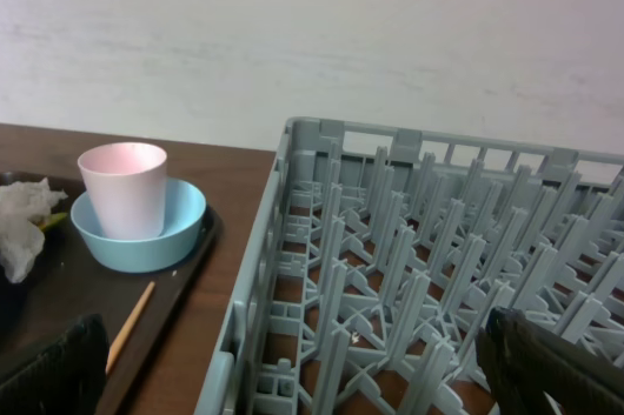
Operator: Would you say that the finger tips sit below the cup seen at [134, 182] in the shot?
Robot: yes
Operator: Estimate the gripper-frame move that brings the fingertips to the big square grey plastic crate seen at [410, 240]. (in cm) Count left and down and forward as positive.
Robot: [-9.1, 7.3, 17.9]
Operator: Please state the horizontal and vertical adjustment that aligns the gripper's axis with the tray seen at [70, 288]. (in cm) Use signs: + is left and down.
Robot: [18.3, 12.5]
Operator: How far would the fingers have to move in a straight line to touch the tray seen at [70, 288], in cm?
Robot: 28.9
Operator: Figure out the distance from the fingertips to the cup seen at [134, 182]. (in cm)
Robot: 26.3
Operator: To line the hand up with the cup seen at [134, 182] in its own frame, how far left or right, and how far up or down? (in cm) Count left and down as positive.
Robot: [12.9, 4.5]
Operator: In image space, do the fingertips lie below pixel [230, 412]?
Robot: no
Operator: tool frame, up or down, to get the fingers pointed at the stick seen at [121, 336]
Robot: down
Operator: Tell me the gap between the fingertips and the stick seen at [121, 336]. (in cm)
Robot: 22.8
